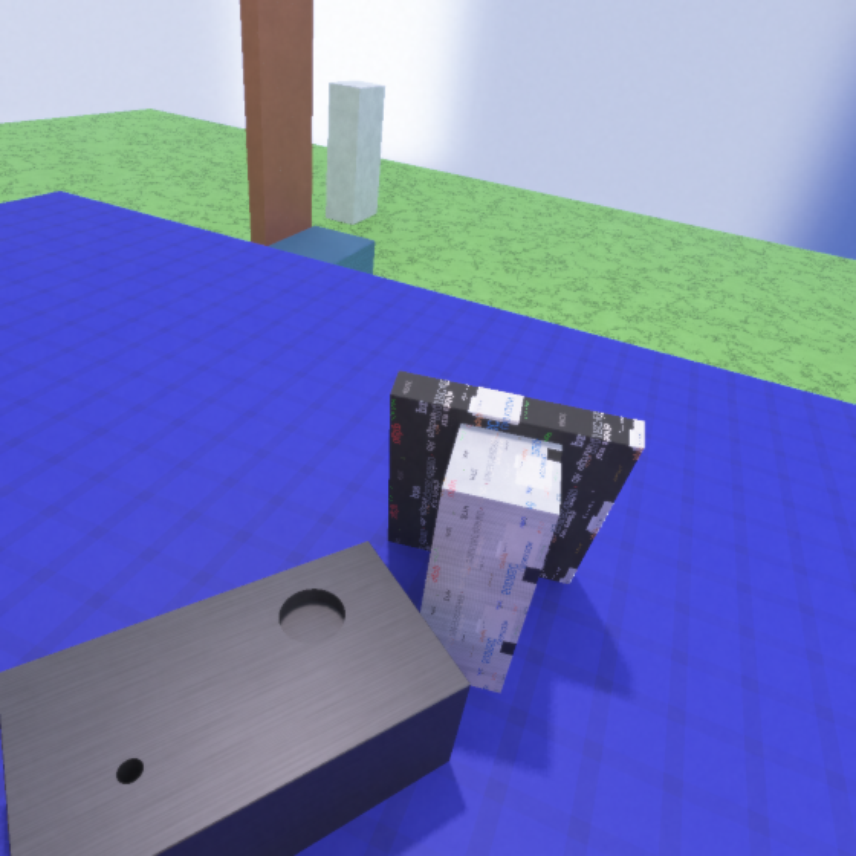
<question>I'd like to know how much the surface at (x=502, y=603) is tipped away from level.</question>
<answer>90°</answer>
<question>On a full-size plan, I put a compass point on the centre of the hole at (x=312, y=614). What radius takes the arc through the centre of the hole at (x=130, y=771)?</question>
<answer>104 millimeters</answer>
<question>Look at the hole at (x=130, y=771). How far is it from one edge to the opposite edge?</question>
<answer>10 millimeters</answer>
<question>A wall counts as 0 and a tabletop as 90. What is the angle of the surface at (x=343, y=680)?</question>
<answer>90°</answer>
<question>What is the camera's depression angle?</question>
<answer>34°</answer>
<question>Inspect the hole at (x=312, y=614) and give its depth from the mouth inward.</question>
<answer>10 millimeters</answer>
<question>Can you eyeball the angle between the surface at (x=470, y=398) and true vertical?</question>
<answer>74°</answer>
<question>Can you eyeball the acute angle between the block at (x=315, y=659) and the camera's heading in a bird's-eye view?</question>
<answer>53°</answer>
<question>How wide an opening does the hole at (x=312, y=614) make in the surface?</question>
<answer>35 millimeters</answer>
